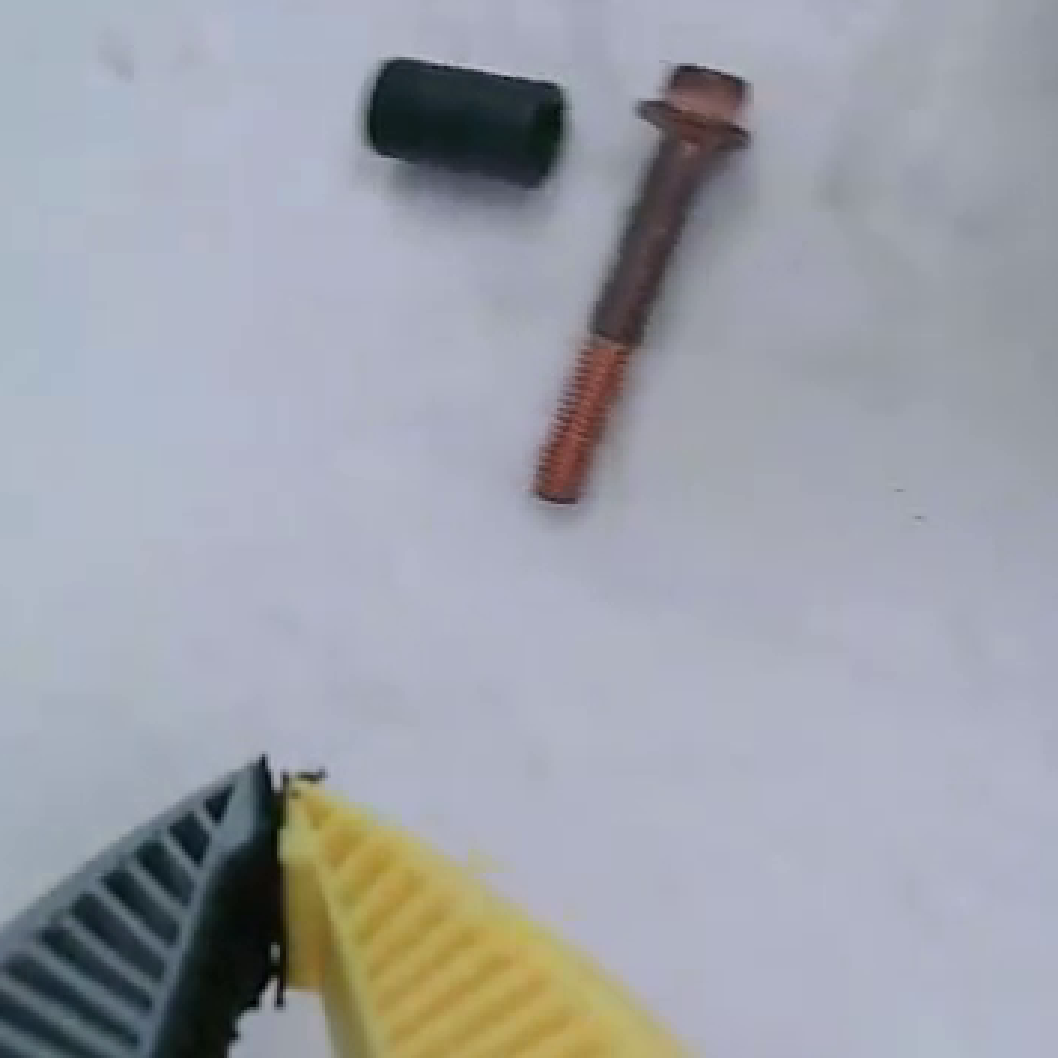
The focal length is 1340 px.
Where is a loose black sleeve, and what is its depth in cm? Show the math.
Position in the image: (463, 117)
Edges: (368, 105), (565, 140)
Size in pixels = √((565 − 368)² + (140 − 105)²) = 200 px
Actual size ≈ 3.7 cm
Distance = focal length × actual size ÷ size in pixels = 1340 × 3.7 ÷ 200 = 24.8 cm
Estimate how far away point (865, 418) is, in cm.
22.1
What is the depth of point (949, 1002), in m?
0.21
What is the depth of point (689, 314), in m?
0.24
